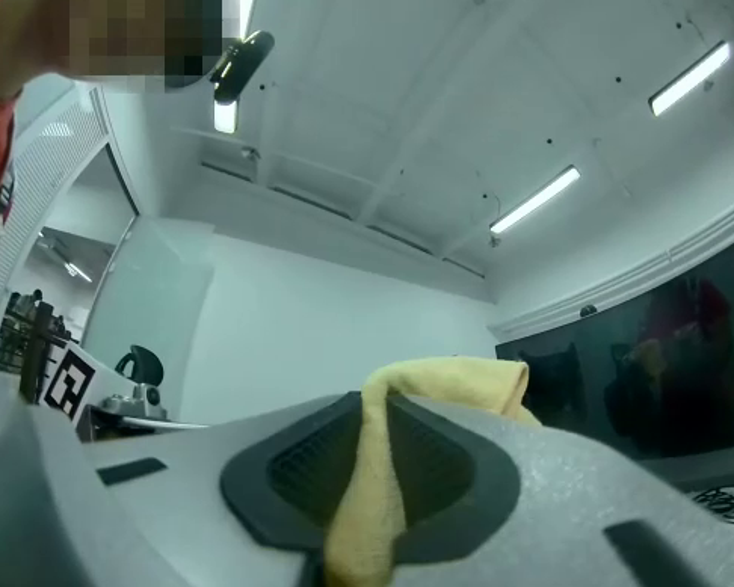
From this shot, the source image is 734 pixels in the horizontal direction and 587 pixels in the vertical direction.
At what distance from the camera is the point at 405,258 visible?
11.757ft

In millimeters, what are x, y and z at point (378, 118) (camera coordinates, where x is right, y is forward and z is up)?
(112, 2064, 1883)

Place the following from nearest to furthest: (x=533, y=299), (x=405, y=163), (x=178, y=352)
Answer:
(x=178, y=352)
(x=405, y=163)
(x=533, y=299)

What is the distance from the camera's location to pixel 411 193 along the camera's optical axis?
297.6cm

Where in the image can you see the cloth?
(381, 500)

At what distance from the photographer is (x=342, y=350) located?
7.954 ft

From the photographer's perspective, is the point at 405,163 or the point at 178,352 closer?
the point at 178,352

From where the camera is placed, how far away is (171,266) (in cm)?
179.6

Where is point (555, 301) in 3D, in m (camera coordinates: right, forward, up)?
(2.643, 2.657, -0.136)

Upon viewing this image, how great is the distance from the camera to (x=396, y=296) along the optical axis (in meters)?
3.034

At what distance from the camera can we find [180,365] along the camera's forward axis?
1.686 meters

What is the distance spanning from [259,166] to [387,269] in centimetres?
227.2

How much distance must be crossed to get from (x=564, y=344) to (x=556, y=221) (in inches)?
145.89

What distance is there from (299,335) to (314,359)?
293mm

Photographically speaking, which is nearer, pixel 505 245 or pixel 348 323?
pixel 348 323

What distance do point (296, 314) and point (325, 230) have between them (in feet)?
4.553

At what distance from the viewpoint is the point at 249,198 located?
284.4 centimetres

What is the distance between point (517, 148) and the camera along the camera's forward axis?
6.818ft
